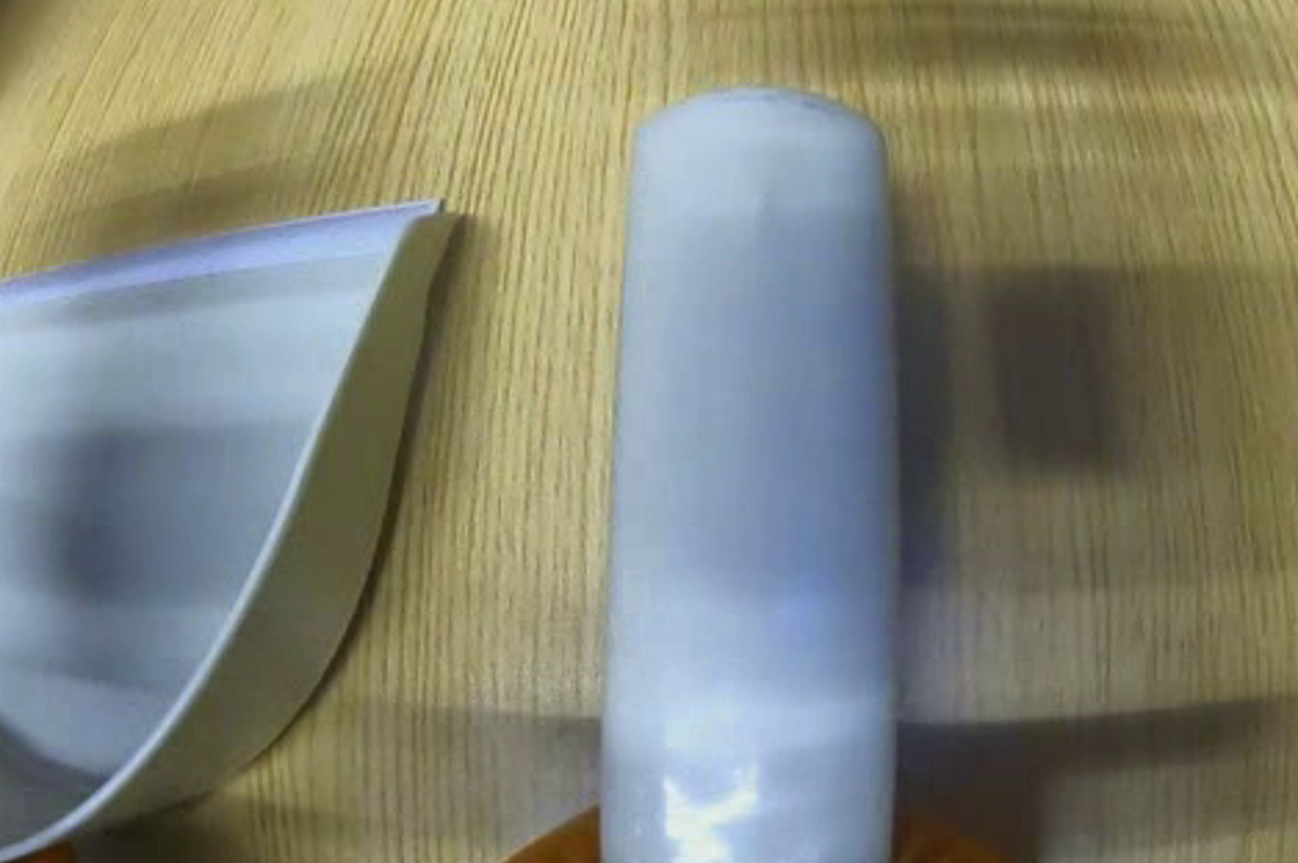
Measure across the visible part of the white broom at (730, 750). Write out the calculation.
Physical size ≈ 3.6 cm
Edge pixels: (602, 749), (895, 753)
Size in the image = √((895 - 602)² + (753 - 749)²) = 293 px
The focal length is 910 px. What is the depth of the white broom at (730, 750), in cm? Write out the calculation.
Depth = focal length × physical size / size in the image = 910 × 3.6 / 293 = 11.2 cm
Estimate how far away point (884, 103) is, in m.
0.165
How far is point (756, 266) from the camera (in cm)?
11.0
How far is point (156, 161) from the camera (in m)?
0.202
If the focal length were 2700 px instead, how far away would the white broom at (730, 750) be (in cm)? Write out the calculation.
Depth = focal length × physical size / size in the image = 2700 × 3.6 / 293 = 33.2 cm
